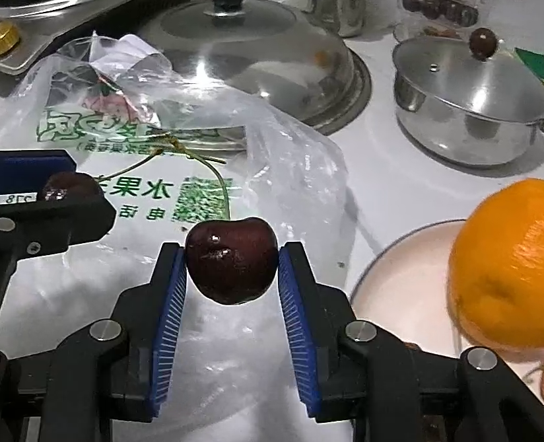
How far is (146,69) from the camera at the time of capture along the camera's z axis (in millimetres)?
310

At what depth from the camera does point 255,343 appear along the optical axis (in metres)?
0.22

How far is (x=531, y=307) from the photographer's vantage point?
0.16m

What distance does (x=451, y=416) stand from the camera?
69 millimetres

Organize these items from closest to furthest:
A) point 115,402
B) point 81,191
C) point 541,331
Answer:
point 115,402
point 81,191
point 541,331

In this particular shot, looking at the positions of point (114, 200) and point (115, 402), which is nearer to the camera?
point (115, 402)

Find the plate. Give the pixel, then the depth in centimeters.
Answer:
(382, 277), 23.0 centimeters

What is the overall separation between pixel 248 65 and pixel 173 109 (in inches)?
3.81

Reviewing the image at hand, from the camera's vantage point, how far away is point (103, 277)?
248 mm

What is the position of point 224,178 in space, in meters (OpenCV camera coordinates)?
(-0.037, -0.033, 0.317)

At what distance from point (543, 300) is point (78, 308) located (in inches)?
10.04

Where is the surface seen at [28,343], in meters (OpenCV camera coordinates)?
(-0.142, 0.081, 0.207)

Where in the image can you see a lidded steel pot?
(468,98)

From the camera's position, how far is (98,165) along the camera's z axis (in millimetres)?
323

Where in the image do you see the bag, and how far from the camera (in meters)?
[171,164], 0.328 meters

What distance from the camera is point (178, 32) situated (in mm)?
373

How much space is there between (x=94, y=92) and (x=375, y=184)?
0.26 m

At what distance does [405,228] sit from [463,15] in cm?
28.5

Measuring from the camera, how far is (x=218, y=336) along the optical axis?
0.728ft

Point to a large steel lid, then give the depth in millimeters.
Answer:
(257,52), 361 millimeters

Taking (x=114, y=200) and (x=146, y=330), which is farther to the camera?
(x=114, y=200)
